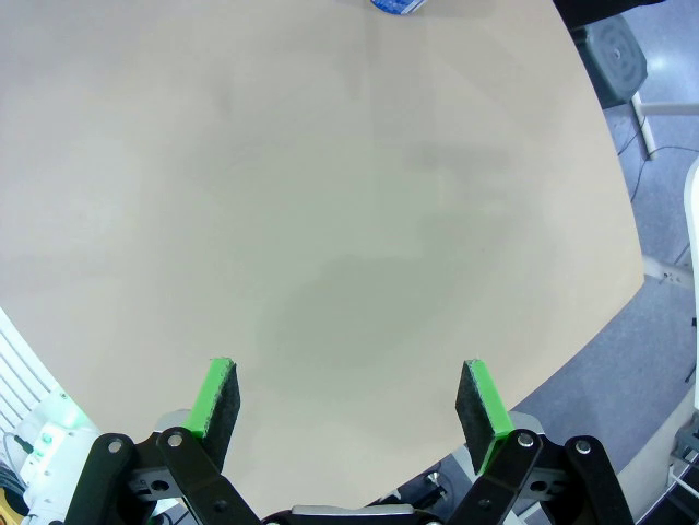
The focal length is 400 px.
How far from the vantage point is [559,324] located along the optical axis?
0.39m

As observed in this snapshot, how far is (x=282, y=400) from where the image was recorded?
1.079 ft

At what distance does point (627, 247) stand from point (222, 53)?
18.36 inches

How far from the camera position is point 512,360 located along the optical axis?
0.38 metres

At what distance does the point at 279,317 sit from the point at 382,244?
0.334 ft

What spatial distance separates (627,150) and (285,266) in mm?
1757

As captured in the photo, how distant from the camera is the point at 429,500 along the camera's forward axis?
1.50 metres

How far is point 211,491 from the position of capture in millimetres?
68

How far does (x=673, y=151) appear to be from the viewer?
1469 millimetres

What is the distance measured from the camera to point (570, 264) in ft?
1.22

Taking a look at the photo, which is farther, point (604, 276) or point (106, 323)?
point (604, 276)

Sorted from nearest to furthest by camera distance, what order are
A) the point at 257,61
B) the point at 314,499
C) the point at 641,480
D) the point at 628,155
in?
1. the point at 257,61
2. the point at 314,499
3. the point at 628,155
4. the point at 641,480

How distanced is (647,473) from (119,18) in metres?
3.67

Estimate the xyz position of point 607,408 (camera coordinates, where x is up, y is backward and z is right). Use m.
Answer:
(-0.756, -1.755, 1.411)

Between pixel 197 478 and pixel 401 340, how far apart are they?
28.2 cm

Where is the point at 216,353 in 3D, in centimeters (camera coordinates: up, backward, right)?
(-6.8, -30.5, -11.0)

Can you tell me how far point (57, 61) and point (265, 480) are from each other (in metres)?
0.42

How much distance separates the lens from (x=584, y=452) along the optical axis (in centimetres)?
8.1

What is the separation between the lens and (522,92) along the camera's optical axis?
31.3 cm

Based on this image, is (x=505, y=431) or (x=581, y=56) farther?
(x=581, y=56)

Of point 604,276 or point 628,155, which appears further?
point 628,155

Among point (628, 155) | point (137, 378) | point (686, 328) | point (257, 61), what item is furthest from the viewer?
point (686, 328)

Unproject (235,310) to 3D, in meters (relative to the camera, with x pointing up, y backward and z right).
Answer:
(-0.031, -0.300, -0.091)
